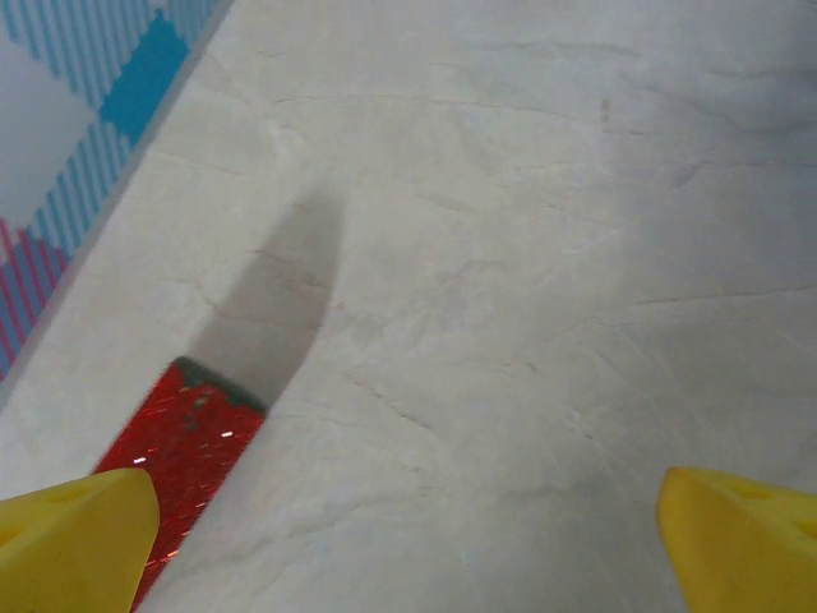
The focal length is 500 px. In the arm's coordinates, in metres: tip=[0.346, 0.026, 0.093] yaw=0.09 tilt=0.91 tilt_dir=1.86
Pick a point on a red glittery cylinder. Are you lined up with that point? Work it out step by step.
Red glittery cylinder: pixel (189, 450)
Going straight down, the gripper lands at: (462, 513)
Error right in the picture ≈ -0.085 m
Error up in the picture ≈ 0.019 m
Picture right, in the arm's axes = (cos(yaw), sin(yaw)) = (cos(0.09), sin(0.09)) = (0.996, 0.090)
Picture up, in the arm's axes = (-sin(yaw), cos(yaw)) = (-0.090, 0.996)
Move = error right × picture right + error up × picture up = -0.085 × (0.996, 0.090) + 0.019 × (-0.090, 0.996) = (-0.086, 0.011) m
New position = tip + move = (0.346, 0.026) + (-0.086, 0.011) = (0.260, 0.037) m
Distance to move = √((-0.086)² + 0.011²) = 0.087 m
Lined up (within 0.02 m)? 0.087 ≥ 0.02, so no
